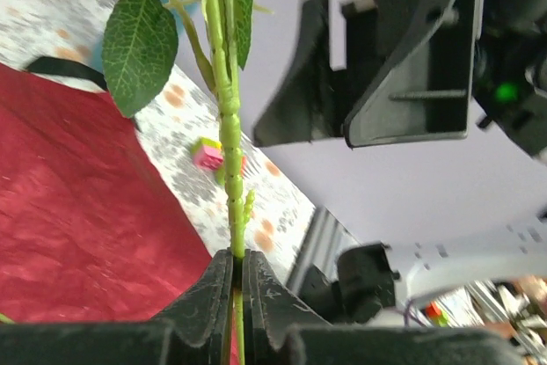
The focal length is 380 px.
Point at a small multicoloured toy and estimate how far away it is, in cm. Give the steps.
Position in the image: (206, 149)
Endpoints: (207, 138), (207, 169)
Span in pixels = 169 - 138 = 31 px
Real span ≈ 4.9 cm
Distance from the camera = focal length · real span / span in pixels = 380 · 4.9 / 31 = 60.1 cm
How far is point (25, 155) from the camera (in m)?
0.384
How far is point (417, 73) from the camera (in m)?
0.194
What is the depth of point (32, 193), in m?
0.376
